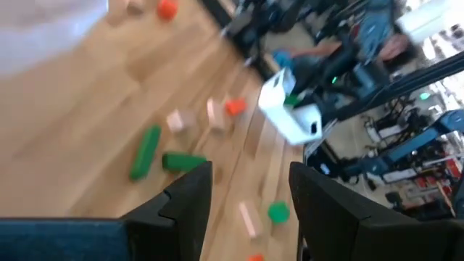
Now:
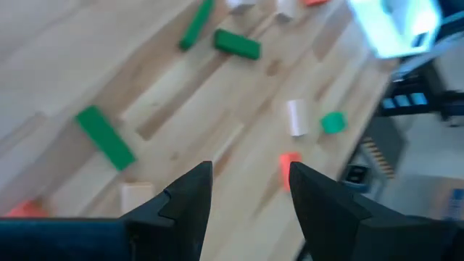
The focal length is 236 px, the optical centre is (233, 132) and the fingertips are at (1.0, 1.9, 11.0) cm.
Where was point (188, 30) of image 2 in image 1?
[138, 159]
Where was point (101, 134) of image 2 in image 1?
out of view
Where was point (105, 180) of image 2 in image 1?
out of view
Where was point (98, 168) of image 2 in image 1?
out of view
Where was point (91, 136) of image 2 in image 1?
out of view
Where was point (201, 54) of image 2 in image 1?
[154, 179]
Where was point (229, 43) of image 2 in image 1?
[177, 163]
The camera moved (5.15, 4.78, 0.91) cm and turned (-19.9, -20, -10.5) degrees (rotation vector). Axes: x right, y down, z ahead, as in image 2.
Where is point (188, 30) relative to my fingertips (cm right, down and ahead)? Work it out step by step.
Match in image 1: (138, 159)
Lens distortion: small
Corrected for the turn = (138, 159) rotated by (19.9, 20, 10.5) degrees = (228, 67)
Parallax in x = 228 − 188 = 40 px
Pixels from centre = 228 − 233 = -5 px
Depth = (focal length × move right − pixels from centre × move ahead) ÷ parallax = (236 × 5.15 − (-5) × 0.91) ÷ 40 = (1215.4 − (-4.55)) ÷ 40 = 1219.95 ÷ 40 = 30.5 cm
Right of the camera = (x − centre x) × depth ÷ focal length = (188 − 233) × 30.5 ÷ 236 = -5.8 cm
Down from the camera = (y − centre y) × depth ÷ focal length = (30 − 132) × 30.5 ÷ 236 = -13.2 cm
Offset = (right, down, depth) − fingertips = (-5.8, -13.2, 30.5) − (1.0, 1.9, 11.0) = (-6.8, -15.1, 19.5) cm
Is that point where the fingertips would close? no
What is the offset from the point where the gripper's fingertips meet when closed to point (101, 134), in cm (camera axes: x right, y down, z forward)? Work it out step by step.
Match in image 1: out of view, so can't triangulate
Depth by eye ≈ 25.0 cm
Right of the camera = (x − centre x) × depth ÷ focal length = (101 − 233) × 25.0 ÷ 236 = -14.0 cm
Down from the camera = (y − centre y) × depth ÷ focal length = (134 − 132) × 25.0 ÷ 236 = 0.2 cm
Offset = (right, down, depth) − fingertips = (-14.0, 0.2, 25.0) − (1.0, 1.9, 11.0) = (-15.0, -1.7, 14.0) cm
Is that point where the fingertips would close? no
